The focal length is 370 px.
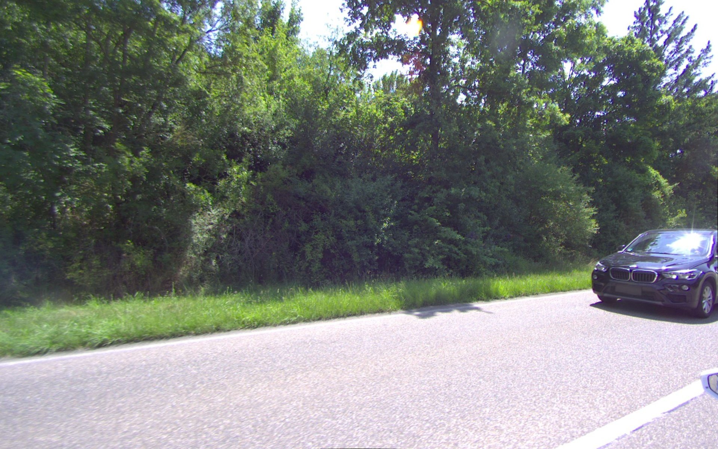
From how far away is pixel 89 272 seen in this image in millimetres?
7997

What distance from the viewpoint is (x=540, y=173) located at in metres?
16.2

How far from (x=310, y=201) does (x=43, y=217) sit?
6.76 metres

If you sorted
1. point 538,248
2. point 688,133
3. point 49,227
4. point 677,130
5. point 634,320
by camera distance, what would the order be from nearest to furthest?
point 634,320
point 49,227
point 538,248
point 677,130
point 688,133

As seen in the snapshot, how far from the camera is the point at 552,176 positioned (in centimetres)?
1597

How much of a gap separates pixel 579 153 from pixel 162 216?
2184 centimetres

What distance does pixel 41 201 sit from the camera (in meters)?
9.41

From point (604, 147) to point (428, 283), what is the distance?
1897 cm

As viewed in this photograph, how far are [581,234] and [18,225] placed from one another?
18.9 metres

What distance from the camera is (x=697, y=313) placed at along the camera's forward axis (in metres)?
6.76

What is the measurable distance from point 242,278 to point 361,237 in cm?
345

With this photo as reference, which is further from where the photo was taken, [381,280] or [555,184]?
[555,184]

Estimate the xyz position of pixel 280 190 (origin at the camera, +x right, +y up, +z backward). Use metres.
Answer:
(-2.51, 1.09, -11.38)

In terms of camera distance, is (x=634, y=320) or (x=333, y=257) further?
(x=333, y=257)

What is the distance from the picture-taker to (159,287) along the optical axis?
28.8 ft

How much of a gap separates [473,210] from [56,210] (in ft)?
41.8

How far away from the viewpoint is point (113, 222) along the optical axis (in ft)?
32.9

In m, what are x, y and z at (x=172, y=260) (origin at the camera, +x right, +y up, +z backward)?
(-4.62, -0.78, -9.01)

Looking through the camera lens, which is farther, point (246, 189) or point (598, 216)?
point (598, 216)

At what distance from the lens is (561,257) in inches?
662

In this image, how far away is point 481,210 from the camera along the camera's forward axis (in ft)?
49.7

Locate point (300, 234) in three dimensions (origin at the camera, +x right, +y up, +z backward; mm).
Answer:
(-1810, -193, -10815)

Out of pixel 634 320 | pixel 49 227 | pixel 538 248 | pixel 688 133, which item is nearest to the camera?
pixel 634 320
